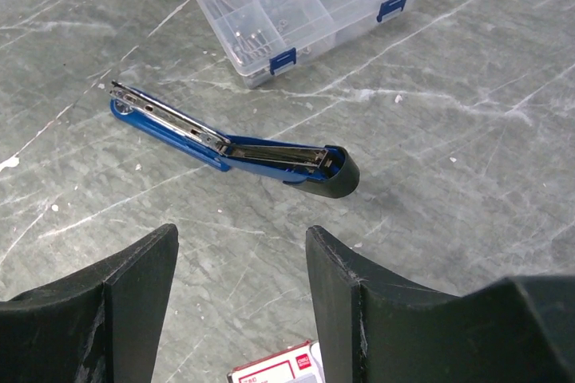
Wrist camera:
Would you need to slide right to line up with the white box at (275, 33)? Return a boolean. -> true
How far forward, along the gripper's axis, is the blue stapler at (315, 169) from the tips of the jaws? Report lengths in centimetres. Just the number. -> 7
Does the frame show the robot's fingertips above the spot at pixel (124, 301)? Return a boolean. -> true
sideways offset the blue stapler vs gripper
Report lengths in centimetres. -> right by 4
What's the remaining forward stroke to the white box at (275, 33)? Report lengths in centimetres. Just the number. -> 24
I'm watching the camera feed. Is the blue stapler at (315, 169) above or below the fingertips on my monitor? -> above
